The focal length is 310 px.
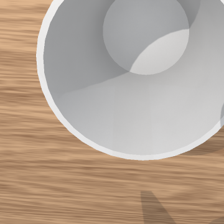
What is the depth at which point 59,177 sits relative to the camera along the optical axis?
0.27m

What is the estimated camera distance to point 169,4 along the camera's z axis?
192 millimetres

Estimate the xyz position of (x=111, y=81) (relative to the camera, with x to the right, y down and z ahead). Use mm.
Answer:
(0, -19, 194)

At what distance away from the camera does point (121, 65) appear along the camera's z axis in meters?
0.21

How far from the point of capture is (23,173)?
0.889ft

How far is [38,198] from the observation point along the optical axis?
282mm

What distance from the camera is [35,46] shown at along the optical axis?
0.22 metres

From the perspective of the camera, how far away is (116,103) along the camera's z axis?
0.18m

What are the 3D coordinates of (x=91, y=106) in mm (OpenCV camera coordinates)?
(-11, -3, 165)

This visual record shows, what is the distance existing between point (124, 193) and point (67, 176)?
0.169 feet

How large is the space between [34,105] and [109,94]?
0.265 feet

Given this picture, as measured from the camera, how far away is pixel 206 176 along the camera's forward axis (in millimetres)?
250

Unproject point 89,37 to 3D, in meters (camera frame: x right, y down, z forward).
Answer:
(-0.013, -0.044, 0.183)

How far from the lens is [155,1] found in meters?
0.19
